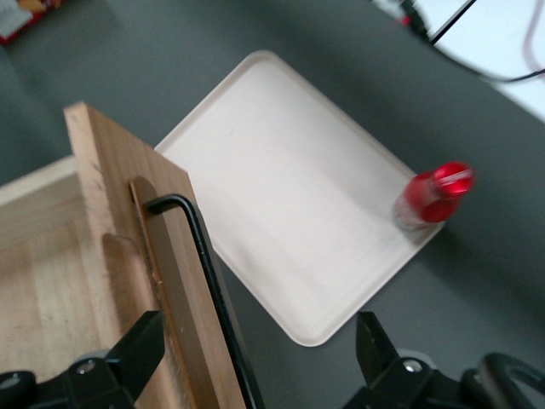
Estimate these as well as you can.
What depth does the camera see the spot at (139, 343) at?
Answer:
Looks like 11.7 cm.
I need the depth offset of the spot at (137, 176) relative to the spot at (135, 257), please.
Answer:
3.1 cm more distance.
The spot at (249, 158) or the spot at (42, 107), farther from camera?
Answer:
It would be the spot at (42, 107).
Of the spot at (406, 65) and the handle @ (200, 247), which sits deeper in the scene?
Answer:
My answer is the spot at (406, 65).
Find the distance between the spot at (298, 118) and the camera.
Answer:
49.5 cm.
